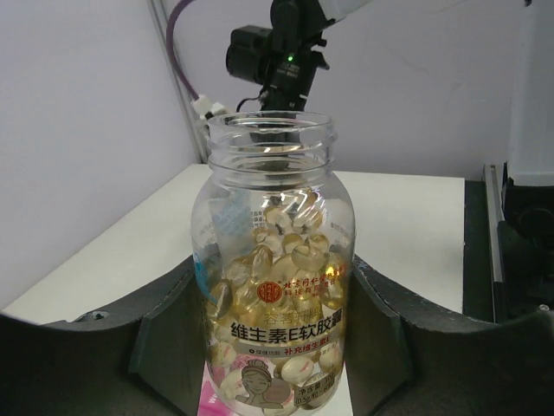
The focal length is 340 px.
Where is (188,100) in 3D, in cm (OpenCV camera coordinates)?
(-25.5, -31.8, 95.3)

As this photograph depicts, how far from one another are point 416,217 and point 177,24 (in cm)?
74.3

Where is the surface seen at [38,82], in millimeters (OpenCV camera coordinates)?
(-440, -239, 615)

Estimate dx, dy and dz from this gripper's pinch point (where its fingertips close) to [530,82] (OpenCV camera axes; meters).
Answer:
(0.249, -0.146, 0.182)

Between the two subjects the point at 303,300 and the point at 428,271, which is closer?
the point at 303,300

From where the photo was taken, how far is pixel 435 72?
66.5cm

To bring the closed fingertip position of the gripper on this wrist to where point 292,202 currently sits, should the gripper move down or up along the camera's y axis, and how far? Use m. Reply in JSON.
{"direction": "up", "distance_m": 0.020}

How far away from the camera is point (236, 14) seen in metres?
0.78

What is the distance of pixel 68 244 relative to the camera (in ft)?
2.30

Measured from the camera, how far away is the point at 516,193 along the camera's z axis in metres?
0.39

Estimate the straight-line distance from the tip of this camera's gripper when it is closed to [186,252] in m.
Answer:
0.49

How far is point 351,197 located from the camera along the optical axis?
67.4cm

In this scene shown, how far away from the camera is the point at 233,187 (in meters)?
0.09

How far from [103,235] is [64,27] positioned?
1.352 ft

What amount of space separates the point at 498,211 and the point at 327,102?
42.4 cm

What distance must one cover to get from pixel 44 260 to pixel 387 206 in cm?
67.0

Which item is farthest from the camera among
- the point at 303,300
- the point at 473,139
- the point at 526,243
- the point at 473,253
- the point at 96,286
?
the point at 473,139

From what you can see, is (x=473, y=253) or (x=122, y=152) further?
(x=122, y=152)

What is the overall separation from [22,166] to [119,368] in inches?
27.95

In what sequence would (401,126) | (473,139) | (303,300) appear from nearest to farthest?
(303,300)
(473,139)
(401,126)

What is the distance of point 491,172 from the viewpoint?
2.240 ft

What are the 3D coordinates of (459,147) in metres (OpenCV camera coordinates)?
(0.383, -0.139, 0.716)

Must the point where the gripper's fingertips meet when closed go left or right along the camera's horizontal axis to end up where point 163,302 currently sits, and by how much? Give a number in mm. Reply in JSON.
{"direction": "left", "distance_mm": 27}

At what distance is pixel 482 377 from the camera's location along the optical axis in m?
0.04

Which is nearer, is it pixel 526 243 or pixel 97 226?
pixel 526 243

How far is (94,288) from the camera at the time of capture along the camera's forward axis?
566 millimetres

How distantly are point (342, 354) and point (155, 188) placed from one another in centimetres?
86.9
